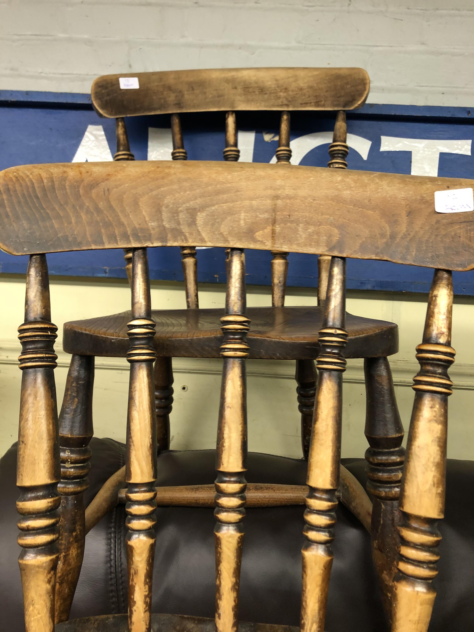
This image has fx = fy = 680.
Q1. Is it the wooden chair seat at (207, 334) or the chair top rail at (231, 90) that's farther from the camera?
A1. The chair top rail.

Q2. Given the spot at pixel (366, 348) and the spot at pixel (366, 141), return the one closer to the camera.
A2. The spot at pixel (366, 348).

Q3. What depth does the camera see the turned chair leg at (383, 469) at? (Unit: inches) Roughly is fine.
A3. 30 inches.

